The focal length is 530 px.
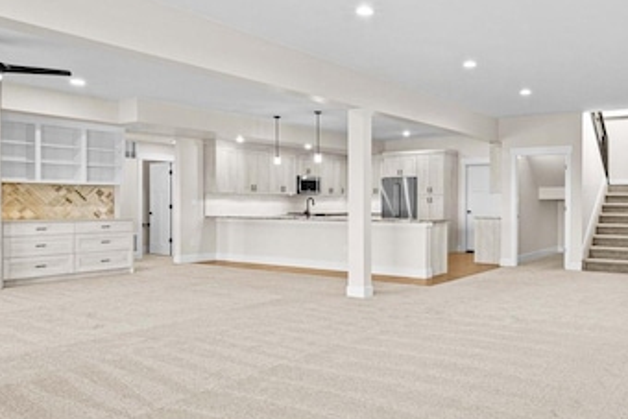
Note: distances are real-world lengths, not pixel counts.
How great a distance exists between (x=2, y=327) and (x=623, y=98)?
325 inches

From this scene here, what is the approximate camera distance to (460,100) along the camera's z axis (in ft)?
26.5

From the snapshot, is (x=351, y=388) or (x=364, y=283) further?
(x=364, y=283)

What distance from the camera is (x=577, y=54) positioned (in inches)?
212

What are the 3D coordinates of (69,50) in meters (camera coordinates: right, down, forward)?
(-2.55, -1.70, 6.21)

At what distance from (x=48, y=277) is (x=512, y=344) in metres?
7.07

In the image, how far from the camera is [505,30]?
4779mm

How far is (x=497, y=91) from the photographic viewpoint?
7342 millimetres

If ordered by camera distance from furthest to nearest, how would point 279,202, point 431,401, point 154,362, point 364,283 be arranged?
point 279,202, point 364,283, point 154,362, point 431,401

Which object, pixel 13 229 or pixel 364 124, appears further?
pixel 13 229

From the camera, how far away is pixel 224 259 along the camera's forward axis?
11311 millimetres

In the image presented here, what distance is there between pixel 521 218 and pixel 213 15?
23.5 ft

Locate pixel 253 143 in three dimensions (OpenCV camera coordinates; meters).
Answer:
(-1.14, -1.35, 11.22)

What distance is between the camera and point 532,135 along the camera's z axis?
9270 millimetres

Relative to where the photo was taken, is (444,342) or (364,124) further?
(364,124)

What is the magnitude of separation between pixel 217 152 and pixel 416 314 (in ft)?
21.8

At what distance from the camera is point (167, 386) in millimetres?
3525

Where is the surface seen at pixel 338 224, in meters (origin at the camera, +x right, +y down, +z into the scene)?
(0.49, 0.26, 9.44)

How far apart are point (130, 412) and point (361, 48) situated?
399 centimetres

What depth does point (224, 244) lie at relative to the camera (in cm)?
1138

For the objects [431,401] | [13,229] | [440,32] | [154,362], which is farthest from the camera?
[13,229]

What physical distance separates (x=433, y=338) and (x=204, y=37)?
10.8 feet

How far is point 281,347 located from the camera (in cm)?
432
